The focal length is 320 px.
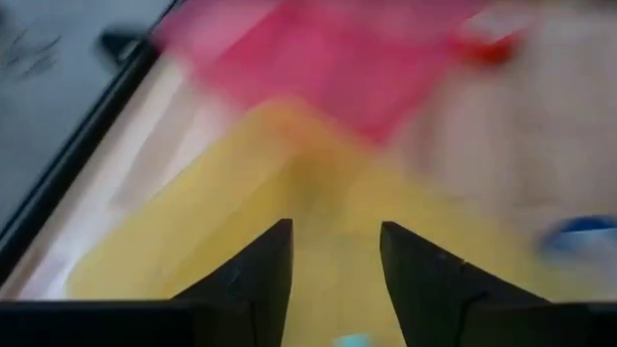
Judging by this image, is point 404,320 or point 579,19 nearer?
point 404,320

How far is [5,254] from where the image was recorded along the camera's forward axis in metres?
0.273

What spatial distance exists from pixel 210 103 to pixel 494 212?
0.917 ft

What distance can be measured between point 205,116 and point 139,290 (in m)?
0.173

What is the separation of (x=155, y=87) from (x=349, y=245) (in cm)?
28.5

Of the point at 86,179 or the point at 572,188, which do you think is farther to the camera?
the point at 86,179

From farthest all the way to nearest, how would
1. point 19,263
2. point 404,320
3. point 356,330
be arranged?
point 19,263 → point 356,330 → point 404,320

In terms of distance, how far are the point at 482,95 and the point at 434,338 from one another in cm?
27.2

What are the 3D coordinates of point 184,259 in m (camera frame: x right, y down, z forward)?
(-0.098, 0.068, 0.253)

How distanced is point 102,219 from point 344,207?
0.217 metres

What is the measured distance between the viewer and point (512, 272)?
0.209 meters

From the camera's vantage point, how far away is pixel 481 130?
0.269 meters

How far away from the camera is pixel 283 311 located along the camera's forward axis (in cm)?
8.9

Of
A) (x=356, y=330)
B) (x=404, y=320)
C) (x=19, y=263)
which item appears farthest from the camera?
(x=19, y=263)

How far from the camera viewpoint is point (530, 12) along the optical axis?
0.330 metres

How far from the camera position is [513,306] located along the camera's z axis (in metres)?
0.051

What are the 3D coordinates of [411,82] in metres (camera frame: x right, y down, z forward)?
(0.098, -0.087, 0.307)

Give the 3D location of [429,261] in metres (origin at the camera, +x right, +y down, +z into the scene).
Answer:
(0.028, 0.021, 0.074)

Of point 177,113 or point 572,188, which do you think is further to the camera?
point 177,113

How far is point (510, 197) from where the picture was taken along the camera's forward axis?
23.6 centimetres

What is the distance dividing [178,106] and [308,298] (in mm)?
243

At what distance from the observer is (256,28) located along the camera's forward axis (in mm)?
393

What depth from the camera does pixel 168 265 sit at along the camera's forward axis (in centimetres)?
25.2
